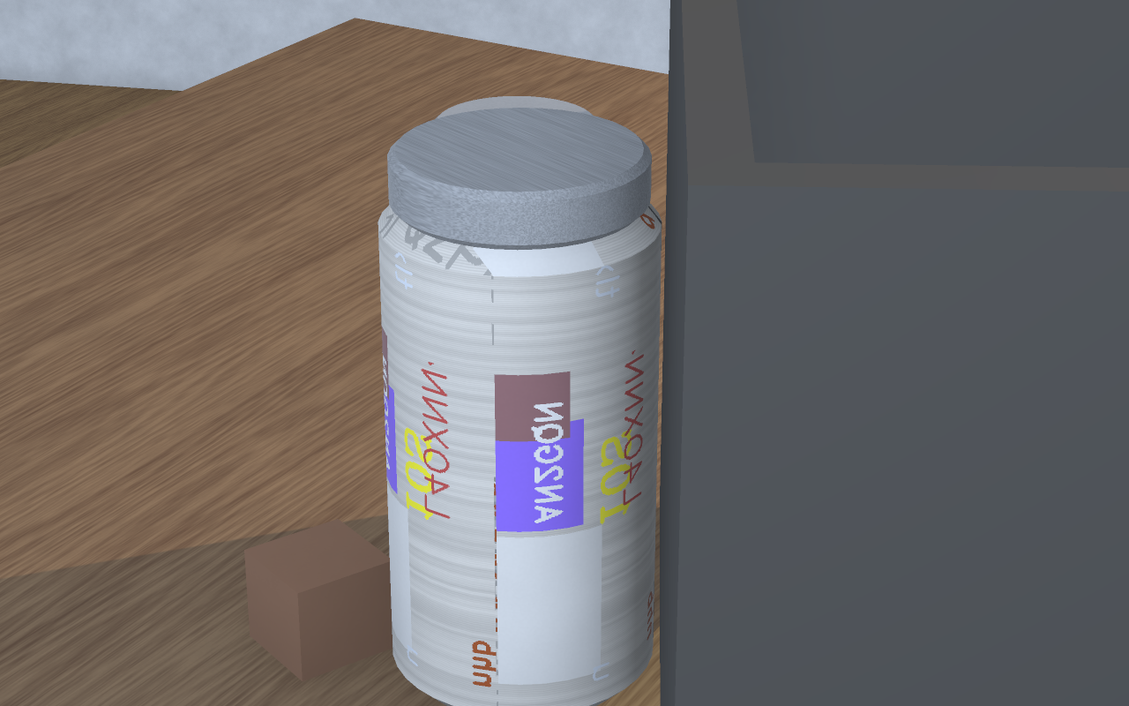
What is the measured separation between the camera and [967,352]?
1.229 ft

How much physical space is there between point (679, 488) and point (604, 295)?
178 mm

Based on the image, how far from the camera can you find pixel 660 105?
1086 mm

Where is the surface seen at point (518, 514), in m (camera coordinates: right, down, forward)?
(-0.012, 0.041, 0.585)

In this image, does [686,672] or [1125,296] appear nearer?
[1125,296]

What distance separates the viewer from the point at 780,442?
15.06 inches

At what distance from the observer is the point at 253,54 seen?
4.020 meters

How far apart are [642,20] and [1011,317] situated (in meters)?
3.533

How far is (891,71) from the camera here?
655 millimetres

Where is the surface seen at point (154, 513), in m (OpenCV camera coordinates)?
(-0.128, 0.050, 0.724)

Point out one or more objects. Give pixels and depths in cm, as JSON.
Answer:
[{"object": "jar", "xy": [520, 406], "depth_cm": 57.3}]

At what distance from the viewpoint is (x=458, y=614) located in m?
0.602

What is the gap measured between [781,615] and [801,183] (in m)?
0.078

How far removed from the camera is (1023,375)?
376mm

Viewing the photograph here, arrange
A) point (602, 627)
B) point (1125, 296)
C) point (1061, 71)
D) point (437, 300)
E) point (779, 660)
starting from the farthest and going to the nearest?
1. point (1061, 71)
2. point (602, 627)
3. point (437, 300)
4. point (779, 660)
5. point (1125, 296)

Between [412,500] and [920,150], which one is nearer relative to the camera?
[412,500]

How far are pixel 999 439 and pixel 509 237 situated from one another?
0.200m

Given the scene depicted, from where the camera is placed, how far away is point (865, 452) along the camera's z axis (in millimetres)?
383
